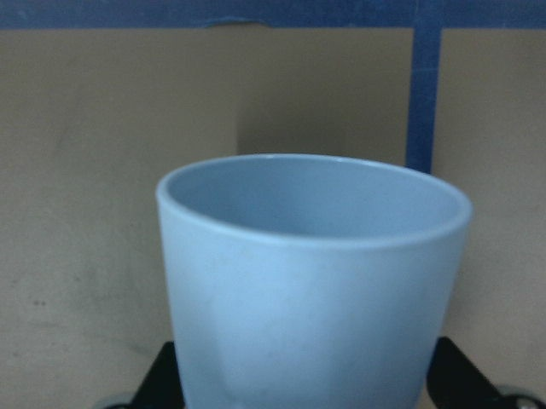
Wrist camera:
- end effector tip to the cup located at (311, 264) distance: 0.084 metres
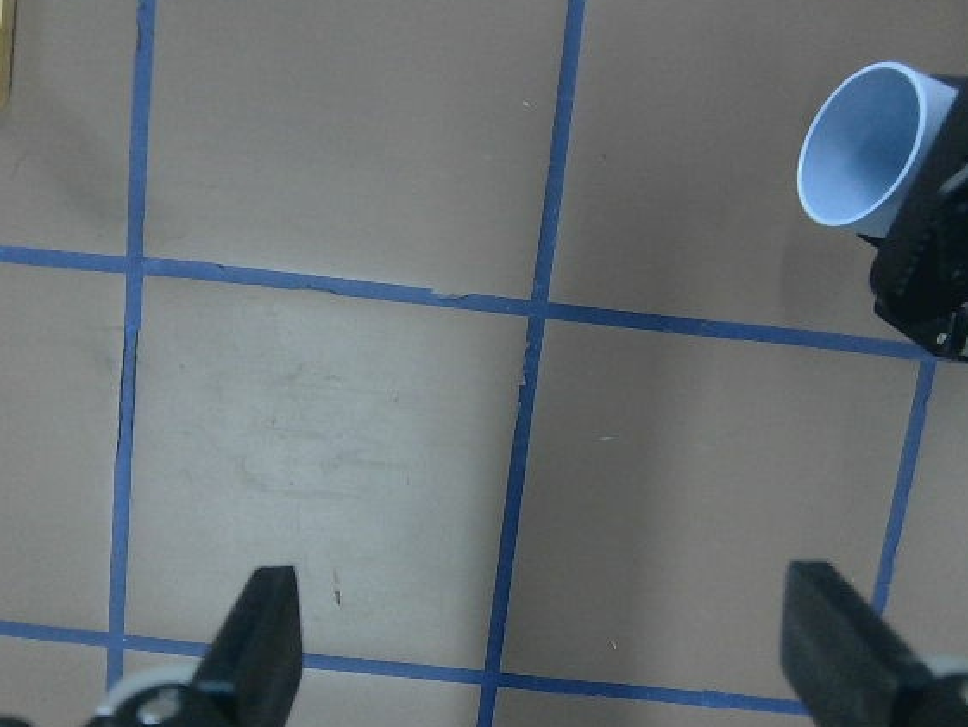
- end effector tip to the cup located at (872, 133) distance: 0.331 metres
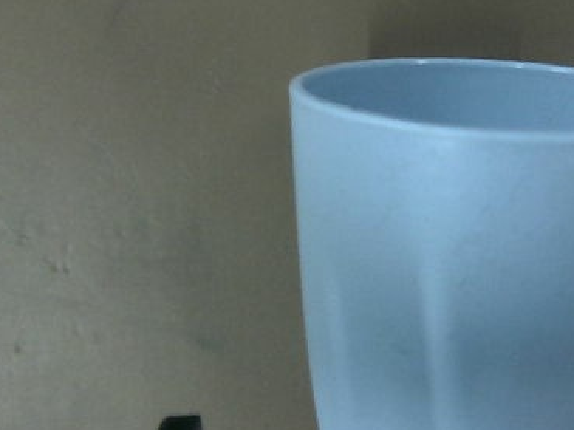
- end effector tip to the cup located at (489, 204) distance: 0.073 metres
